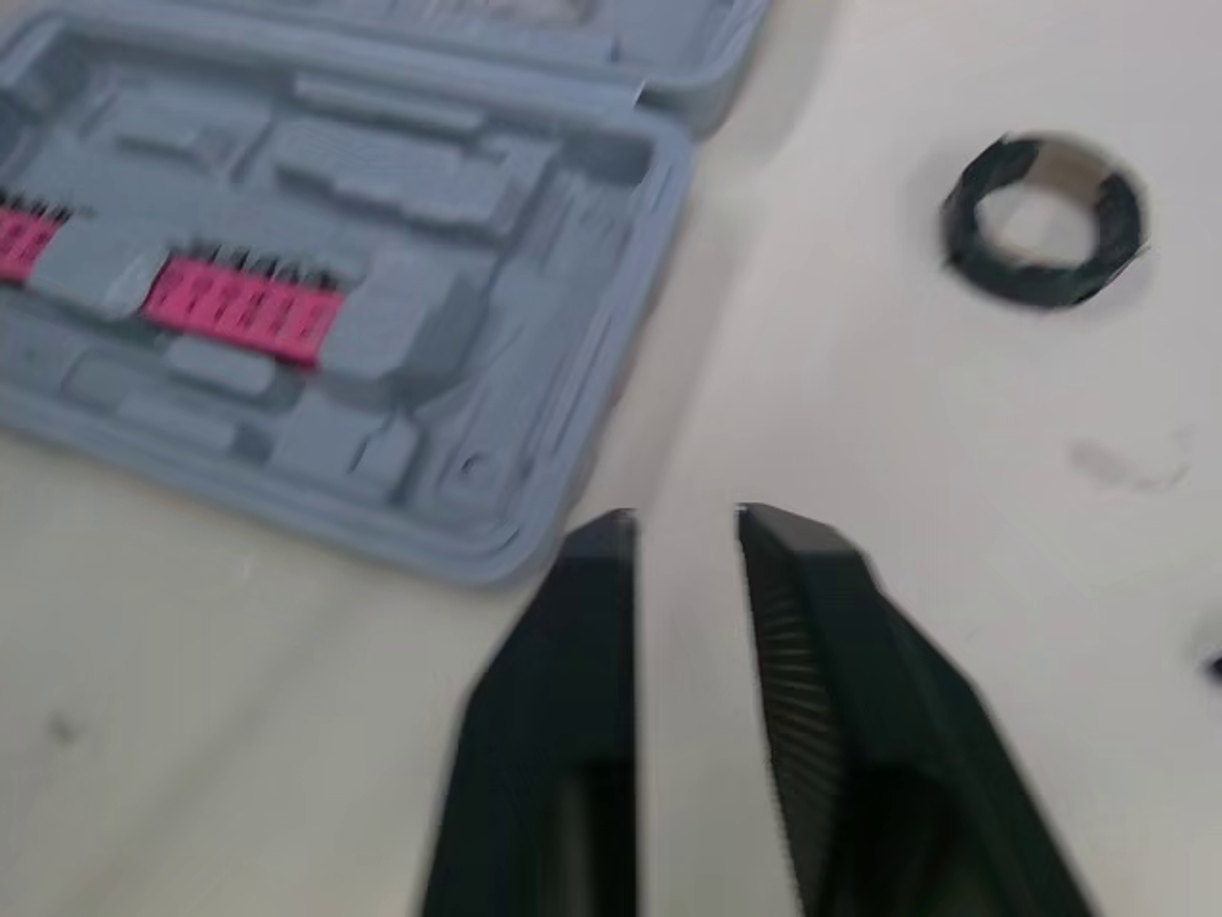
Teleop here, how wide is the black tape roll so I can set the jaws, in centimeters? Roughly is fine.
4 cm
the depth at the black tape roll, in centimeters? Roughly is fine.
19 cm
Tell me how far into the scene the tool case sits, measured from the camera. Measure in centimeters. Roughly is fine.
19 cm
